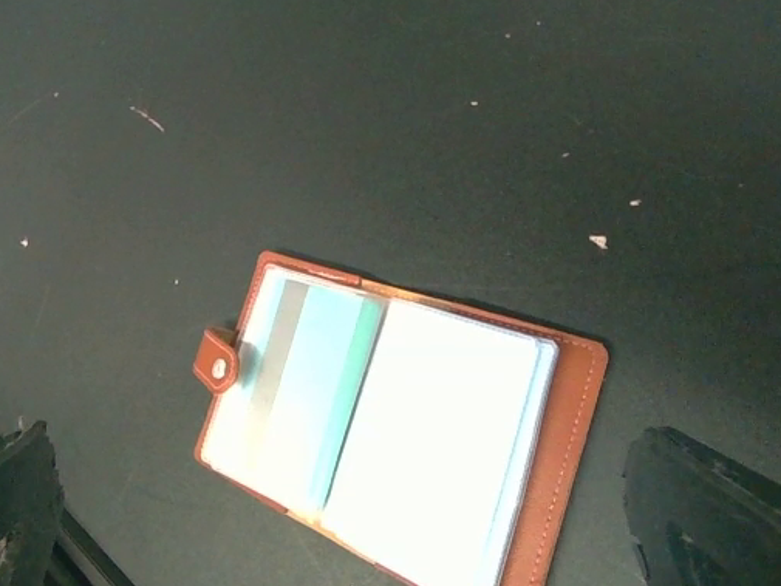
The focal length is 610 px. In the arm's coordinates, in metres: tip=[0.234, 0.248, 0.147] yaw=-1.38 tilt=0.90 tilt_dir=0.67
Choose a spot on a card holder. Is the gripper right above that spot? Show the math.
Card holder: at (569, 396)
Going straight down, the gripper lands at: (538, 454)
Gap right in the picture ~ 0.012 m
Gap up in the picture ~ 0.019 m
Picture right, in the arm's axes = (cos(yaw), sin(yaw)) = (cos(-1.38), sin(-1.38)) = (0.190, -0.982)
Picture up, in the arm's axes = (-sin(yaw), cos(yaw)) = (0.982, 0.190)
Move = gap right * picture right + gap up * picture up = 0.012 * (0.190, -0.982) + 0.019 * (0.982, 0.190) = (0.021, -0.008) m
Goal = tip + move = (0.234, 0.248) + (0.021, -0.008) = (0.255, 0.240) m
Distance to move = sqrt(0.021**2 + (-0.008)**2) = 0.022 m
Lined up (within 0.02 m)? 0.022 >= 0.02, so no
